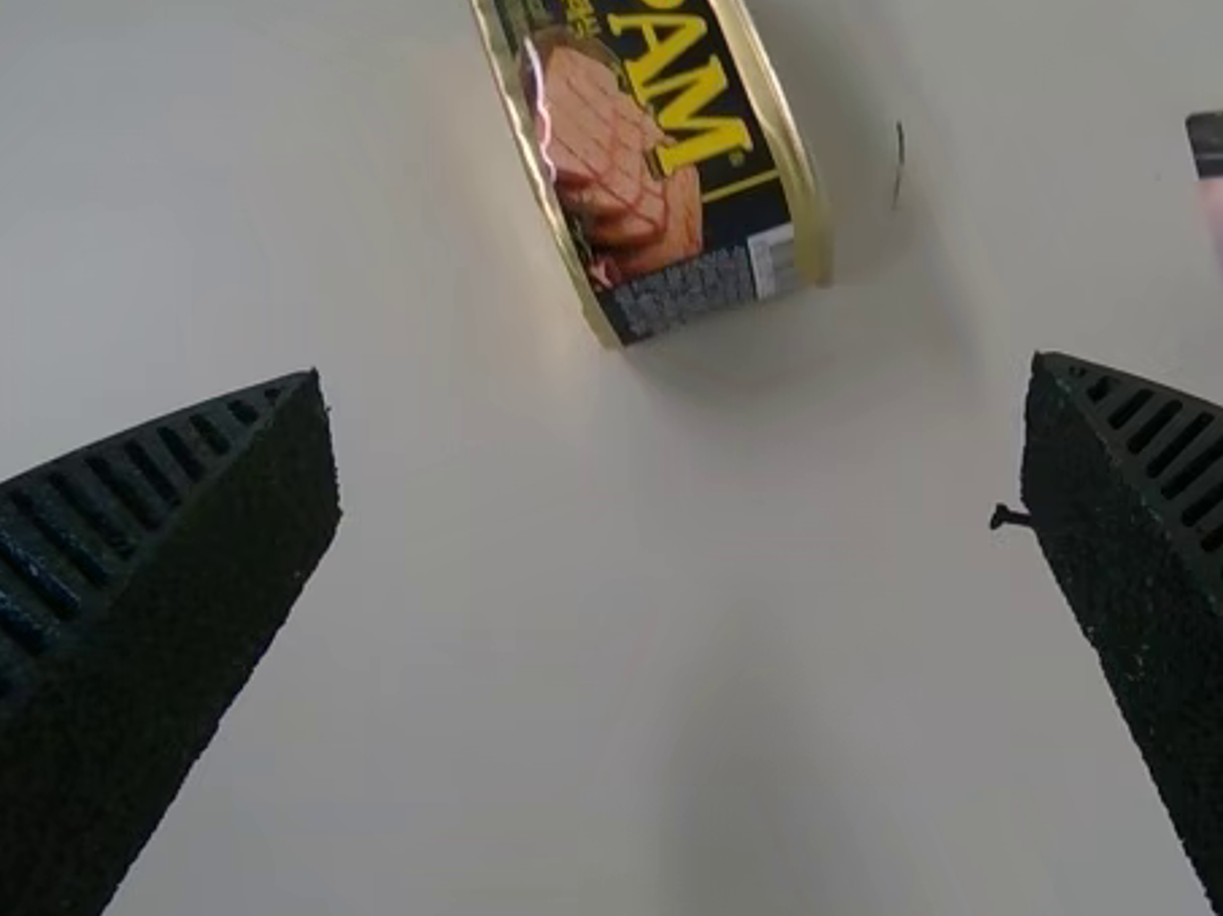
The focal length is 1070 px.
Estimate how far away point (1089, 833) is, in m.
0.21
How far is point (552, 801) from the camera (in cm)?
21.2
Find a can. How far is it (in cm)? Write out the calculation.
Pixel: (646, 101)
Opposite edges: (520, 141), (763, 44)
Span in pixels = sqrt((763 - 520)**2 + (141 - 44)**2) = 262 px
Actual span ~ 4.9 cm
Depth = focal length * actual span / span in pixels = 1070 * 4.9 / 262 = 20.0 cm
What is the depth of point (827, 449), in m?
0.23
